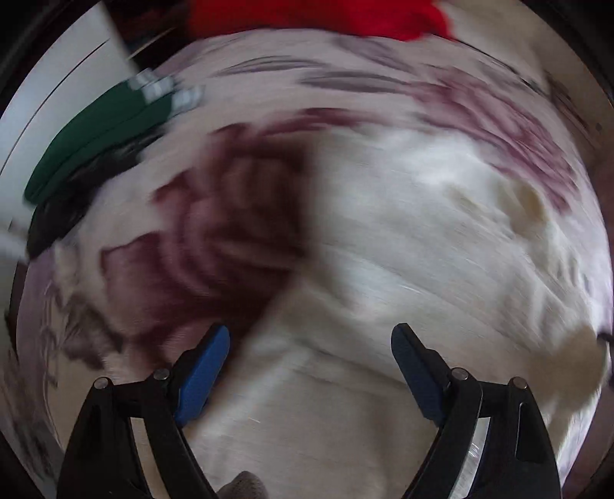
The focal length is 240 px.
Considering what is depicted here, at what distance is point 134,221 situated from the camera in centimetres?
24.0

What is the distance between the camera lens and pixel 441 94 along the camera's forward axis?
31.0cm

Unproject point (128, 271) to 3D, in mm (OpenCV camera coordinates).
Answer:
(-221, 17, 223)

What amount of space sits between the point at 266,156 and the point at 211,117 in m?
0.139

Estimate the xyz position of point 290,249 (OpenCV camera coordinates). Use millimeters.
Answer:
(-18, -7, 227)

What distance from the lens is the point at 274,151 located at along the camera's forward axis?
0.858 ft

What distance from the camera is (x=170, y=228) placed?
237 mm

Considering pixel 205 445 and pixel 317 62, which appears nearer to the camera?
pixel 205 445

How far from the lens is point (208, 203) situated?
0.245 m

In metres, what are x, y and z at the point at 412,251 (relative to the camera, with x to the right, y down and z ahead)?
(0.092, -0.005, 0.196)

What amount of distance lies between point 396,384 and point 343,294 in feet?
0.285

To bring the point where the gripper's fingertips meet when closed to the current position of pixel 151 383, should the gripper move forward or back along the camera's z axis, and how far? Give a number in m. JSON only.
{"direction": "back", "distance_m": 0.073}

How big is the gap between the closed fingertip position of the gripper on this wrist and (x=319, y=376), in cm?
6.4

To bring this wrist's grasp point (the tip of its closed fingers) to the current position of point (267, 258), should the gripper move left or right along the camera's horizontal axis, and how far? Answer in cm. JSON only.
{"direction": "left", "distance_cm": 4.1}

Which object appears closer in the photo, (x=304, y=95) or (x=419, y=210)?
(x=419, y=210)

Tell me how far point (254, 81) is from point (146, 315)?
0.394 m

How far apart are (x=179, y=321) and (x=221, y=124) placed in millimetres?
268

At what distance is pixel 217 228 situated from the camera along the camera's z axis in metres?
0.236

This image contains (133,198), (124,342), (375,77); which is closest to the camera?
(124,342)

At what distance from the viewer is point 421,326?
0.177 meters

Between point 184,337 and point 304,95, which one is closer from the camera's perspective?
point 184,337

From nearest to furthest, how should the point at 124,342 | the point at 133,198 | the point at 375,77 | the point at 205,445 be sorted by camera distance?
the point at 205,445, the point at 124,342, the point at 133,198, the point at 375,77

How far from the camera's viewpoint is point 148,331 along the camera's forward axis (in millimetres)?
204

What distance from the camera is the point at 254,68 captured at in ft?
1.103

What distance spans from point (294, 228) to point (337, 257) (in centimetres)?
6.4

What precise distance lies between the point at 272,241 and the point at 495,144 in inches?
15.89

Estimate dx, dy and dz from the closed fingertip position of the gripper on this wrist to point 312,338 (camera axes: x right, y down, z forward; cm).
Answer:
(0.3, 2.9, 4.3)
